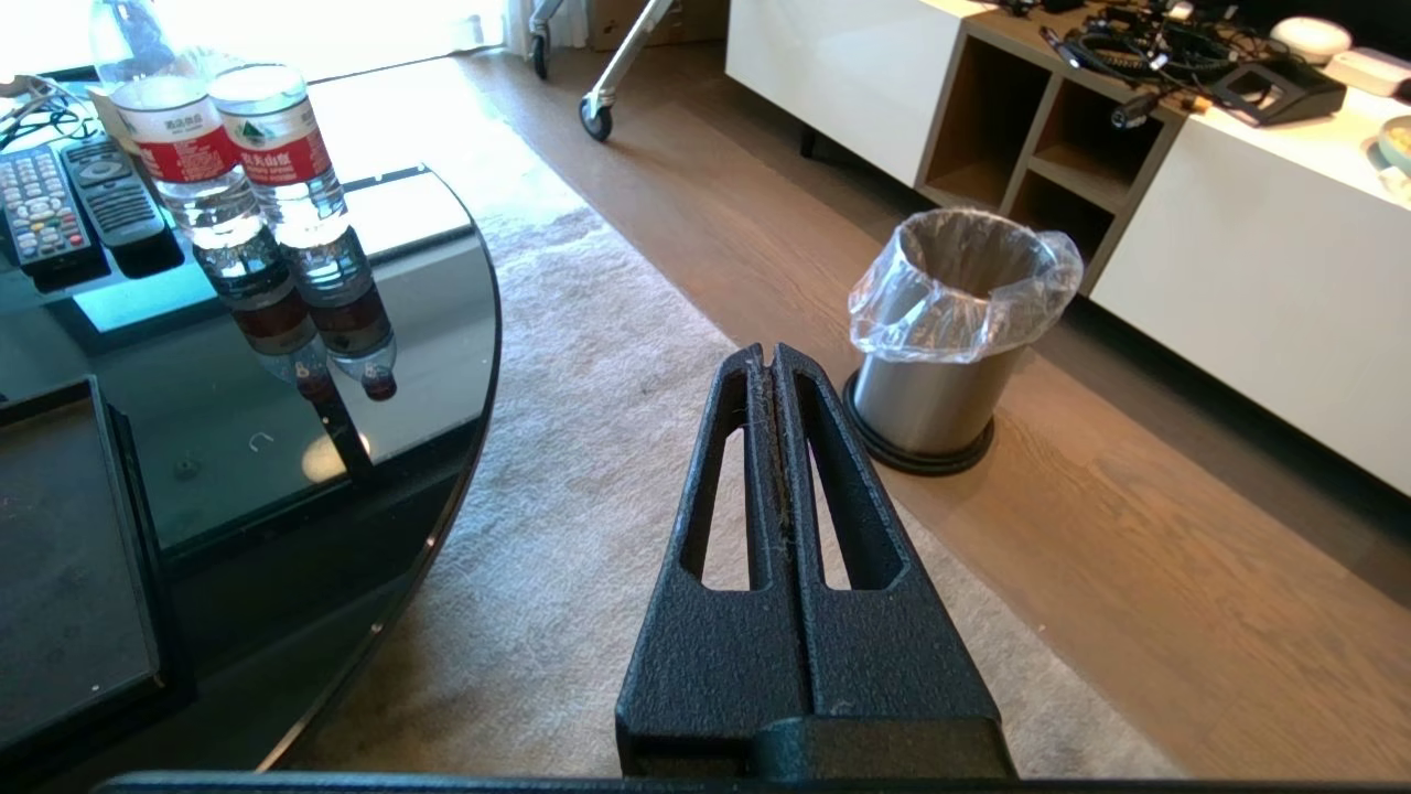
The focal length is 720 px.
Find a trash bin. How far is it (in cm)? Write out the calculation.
Position in the image: (933, 395)
Opposite edges: (858, 284), (1012, 370)
Apparent size = sqrt((1012 - 858)^2 + (370 - 284)^2) = 176 px
Physical size: about 22.4 cm
Depth = focal length * physical size / apparent size = 720 * 22.4 / 176 = 91.6 cm
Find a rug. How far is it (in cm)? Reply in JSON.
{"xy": [482, 696], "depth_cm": 80.6}
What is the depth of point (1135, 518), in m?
1.006
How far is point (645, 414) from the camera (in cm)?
109.4
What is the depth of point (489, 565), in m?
0.913
